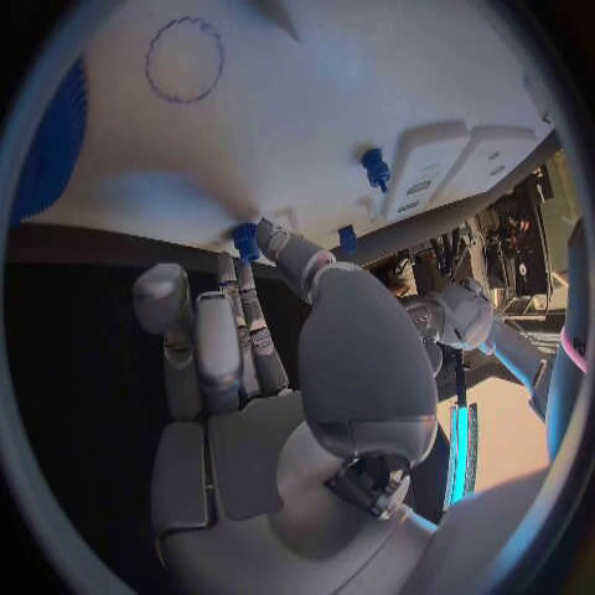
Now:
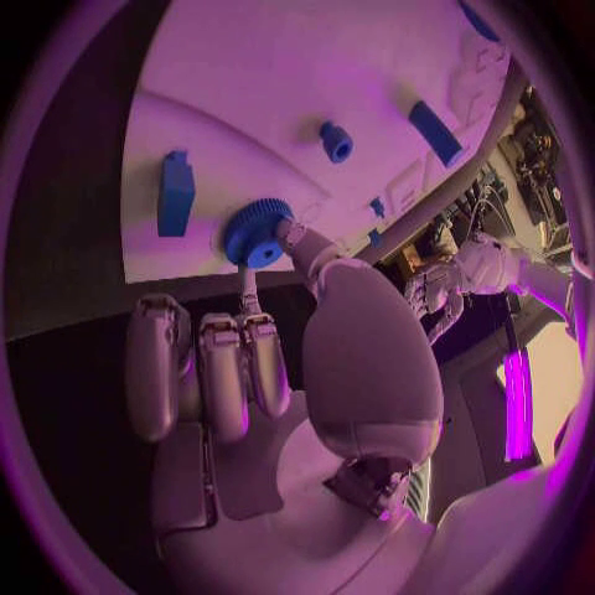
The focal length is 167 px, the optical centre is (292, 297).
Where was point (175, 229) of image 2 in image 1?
moved
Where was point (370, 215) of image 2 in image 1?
[353, 187]
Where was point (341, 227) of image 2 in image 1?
[292, 181]
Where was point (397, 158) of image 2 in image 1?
[453, 64]
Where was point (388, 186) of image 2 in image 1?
[406, 137]
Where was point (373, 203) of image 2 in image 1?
[370, 157]
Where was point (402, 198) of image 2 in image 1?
[411, 185]
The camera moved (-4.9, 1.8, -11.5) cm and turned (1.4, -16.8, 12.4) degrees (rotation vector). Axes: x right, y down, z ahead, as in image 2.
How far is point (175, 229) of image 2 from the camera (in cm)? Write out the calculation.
Same point in image 1: it moved, so can't triangulate
Estimated depth ≈ 5.8 cm
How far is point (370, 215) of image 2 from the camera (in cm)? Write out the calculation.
Same point in image 1: (353, 187)
Lens distortion: too large to triangulate
Estimated depth ≈ 21.4 cm
